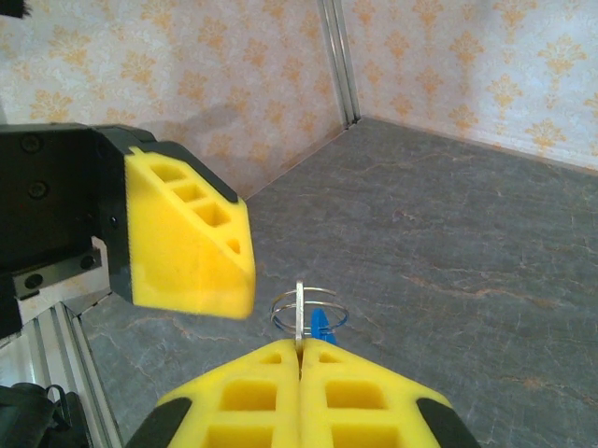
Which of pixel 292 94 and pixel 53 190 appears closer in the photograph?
pixel 53 190

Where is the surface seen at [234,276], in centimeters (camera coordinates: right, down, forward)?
(-2.0, 1.6, 10.6)

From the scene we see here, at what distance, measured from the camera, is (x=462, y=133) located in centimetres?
69.3

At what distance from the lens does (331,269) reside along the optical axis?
53.5 cm

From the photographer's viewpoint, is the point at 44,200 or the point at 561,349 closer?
the point at 44,200

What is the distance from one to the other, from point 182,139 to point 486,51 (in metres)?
0.536

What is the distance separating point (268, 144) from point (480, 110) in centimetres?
41.9

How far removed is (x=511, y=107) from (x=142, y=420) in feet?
2.308

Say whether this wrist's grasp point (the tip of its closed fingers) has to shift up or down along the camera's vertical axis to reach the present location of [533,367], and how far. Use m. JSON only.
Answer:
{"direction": "down", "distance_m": 0.114}

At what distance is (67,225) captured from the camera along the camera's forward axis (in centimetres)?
13.3

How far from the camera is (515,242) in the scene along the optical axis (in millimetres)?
485

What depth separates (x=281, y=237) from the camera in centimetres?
61.5

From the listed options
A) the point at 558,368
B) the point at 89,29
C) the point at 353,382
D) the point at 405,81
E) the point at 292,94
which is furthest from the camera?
the point at 292,94

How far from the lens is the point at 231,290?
10.8 centimetres

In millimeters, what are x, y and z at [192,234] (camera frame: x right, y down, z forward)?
(-33, 4, 110)

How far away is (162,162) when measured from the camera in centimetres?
12.4

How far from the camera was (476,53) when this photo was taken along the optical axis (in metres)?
0.589

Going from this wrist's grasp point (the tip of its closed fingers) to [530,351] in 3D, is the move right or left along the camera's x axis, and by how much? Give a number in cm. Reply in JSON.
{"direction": "right", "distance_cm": 23.8}

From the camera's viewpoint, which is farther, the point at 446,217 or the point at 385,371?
the point at 446,217

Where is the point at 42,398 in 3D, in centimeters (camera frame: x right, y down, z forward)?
(-26.0, 17.7, 36.1)

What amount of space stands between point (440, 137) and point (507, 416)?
0.511 meters

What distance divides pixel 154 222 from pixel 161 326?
0.476 meters

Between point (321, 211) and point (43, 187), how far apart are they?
0.531 metres

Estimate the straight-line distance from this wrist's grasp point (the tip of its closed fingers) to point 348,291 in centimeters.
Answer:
41.4

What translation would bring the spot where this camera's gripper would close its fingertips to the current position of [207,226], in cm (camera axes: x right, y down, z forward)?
(-2.9, -3.4, 1.8)

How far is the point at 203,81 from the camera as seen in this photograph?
0.656m

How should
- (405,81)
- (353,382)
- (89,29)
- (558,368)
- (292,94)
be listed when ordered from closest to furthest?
(353,382)
(558,368)
(89,29)
(405,81)
(292,94)
